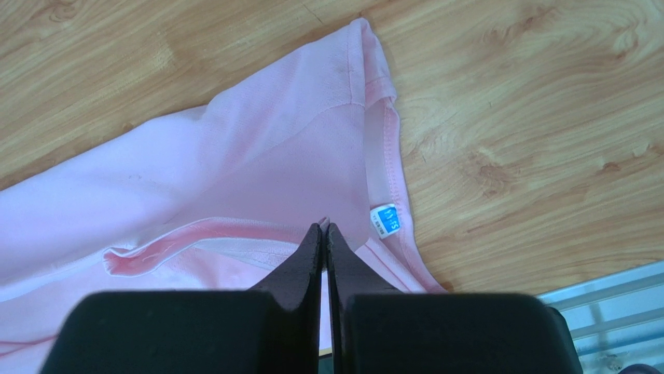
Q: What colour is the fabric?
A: The fabric is light pink.
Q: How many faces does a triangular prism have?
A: A triangular prism has five faces.
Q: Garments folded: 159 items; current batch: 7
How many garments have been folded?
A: 159 items
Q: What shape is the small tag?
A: Roughly rectangular
Q: Nearer to camera: point (x=236, y=298), or the small blue label near (x=386, y=219)?
A: point (x=236, y=298)
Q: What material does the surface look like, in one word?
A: Wood
